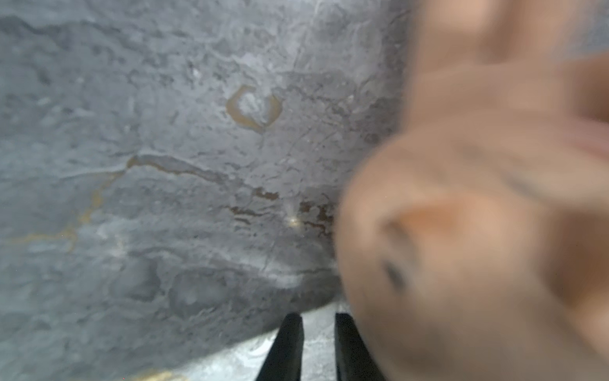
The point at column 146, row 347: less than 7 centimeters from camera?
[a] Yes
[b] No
[b]

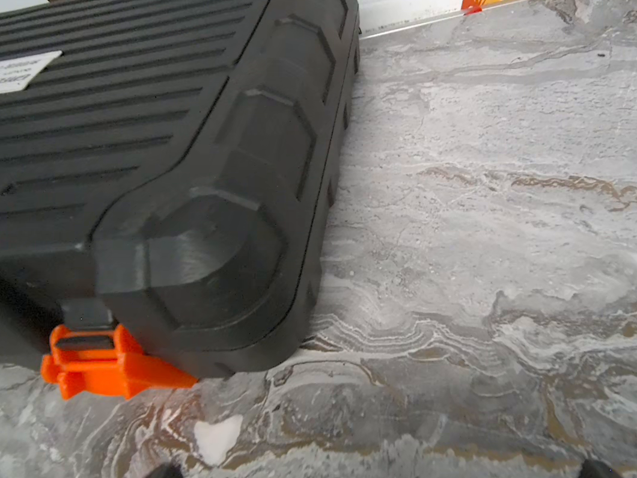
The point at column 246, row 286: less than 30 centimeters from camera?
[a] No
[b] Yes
[b]

